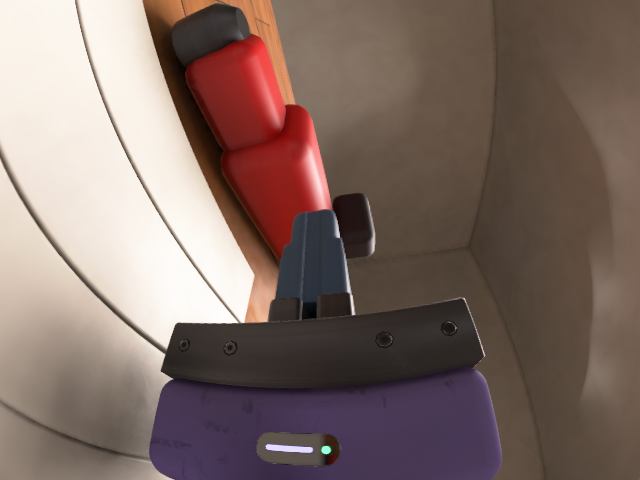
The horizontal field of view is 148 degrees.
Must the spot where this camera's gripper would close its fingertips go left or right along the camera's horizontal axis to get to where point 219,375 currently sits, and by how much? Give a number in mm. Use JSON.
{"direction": "left", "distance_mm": 28}

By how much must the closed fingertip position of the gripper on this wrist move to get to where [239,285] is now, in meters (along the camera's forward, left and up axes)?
(0.042, 0.060, -0.034)

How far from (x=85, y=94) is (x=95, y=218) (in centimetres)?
4.8

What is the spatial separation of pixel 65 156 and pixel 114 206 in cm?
2.9

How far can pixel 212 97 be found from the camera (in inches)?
5.01

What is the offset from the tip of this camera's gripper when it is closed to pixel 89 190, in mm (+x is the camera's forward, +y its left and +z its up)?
(-73, 81, 17)

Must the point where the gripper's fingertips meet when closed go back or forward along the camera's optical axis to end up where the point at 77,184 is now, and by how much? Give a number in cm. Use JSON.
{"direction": "back", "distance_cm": 7.8}

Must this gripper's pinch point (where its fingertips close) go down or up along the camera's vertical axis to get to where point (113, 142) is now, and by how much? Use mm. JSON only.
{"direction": "up", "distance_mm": 38}

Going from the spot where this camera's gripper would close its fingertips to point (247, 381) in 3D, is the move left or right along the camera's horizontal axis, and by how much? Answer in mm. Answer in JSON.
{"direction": "left", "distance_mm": 19}

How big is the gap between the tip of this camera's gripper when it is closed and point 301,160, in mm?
67

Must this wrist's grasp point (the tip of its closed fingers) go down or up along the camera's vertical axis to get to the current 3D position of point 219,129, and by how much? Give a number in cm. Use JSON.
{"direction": "up", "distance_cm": 7.5}

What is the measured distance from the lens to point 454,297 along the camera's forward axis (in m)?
3.001

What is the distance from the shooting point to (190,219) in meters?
0.124

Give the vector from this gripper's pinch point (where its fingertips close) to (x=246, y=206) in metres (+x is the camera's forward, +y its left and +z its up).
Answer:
(0.072, 0.063, 0.028)

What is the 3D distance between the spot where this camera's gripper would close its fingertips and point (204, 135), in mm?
120

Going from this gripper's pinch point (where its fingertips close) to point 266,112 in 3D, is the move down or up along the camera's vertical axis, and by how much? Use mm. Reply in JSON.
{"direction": "up", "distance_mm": 83}

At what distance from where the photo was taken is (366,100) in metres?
2.220

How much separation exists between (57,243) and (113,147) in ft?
0.147

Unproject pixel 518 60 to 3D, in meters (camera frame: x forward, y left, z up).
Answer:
(1.374, -1.914, 1.731)

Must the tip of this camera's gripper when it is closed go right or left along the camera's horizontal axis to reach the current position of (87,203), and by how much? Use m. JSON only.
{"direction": "left", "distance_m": 0.081}
